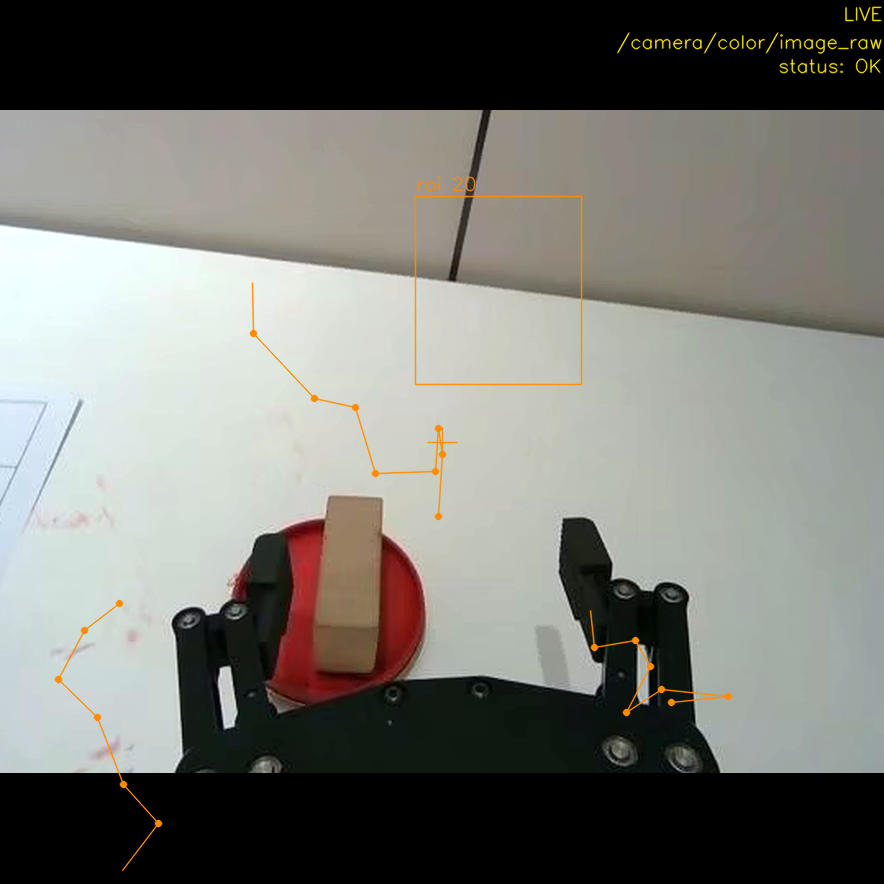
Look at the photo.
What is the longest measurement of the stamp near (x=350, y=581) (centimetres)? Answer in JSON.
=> {"answer_cm": 5.4}
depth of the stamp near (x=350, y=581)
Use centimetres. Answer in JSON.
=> {"answer_cm": 19.5}
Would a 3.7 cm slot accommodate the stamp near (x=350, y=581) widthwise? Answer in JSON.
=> {"answer": true}
